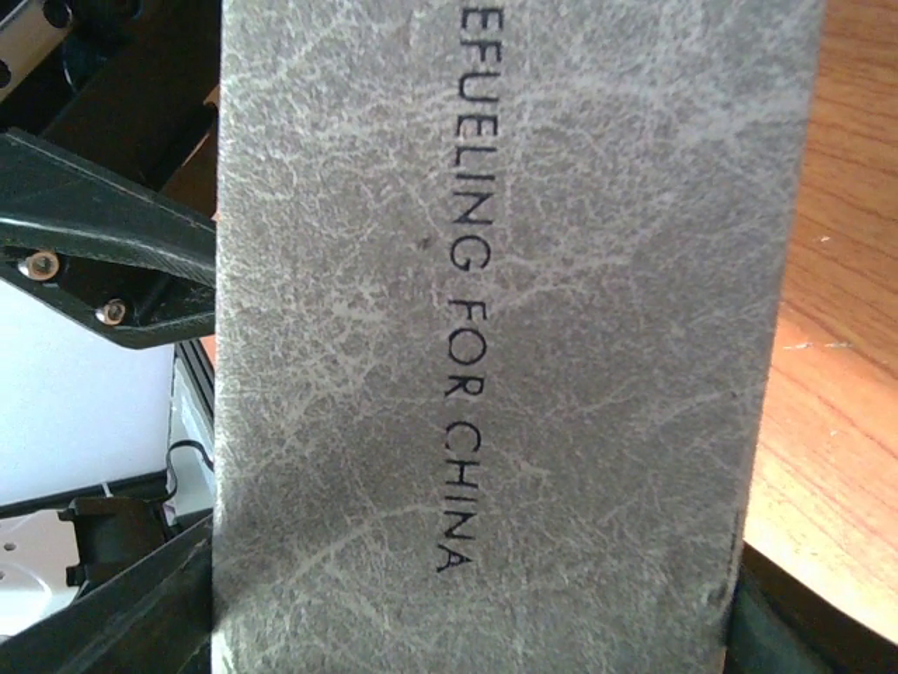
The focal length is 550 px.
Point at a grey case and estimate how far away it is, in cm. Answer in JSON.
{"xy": [500, 273], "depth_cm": 5.8}
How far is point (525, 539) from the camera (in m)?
0.06
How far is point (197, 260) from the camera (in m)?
0.10
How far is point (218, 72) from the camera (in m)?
0.16
